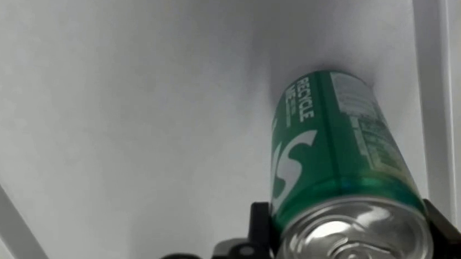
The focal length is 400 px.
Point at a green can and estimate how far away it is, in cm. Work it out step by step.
Position in the image: (349, 219)
Endpoints: (271, 197), (412, 179)
Size in the image = √((412 - 271)² + (197 - 179)²) = 142 px
True size ≈ 5.1 cm
Distance from the camera = focal length × true size / size in the image = 400 × 5.1 / 142 = 14.4 cm
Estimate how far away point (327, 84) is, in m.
0.194
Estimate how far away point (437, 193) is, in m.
0.254
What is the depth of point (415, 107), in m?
0.233
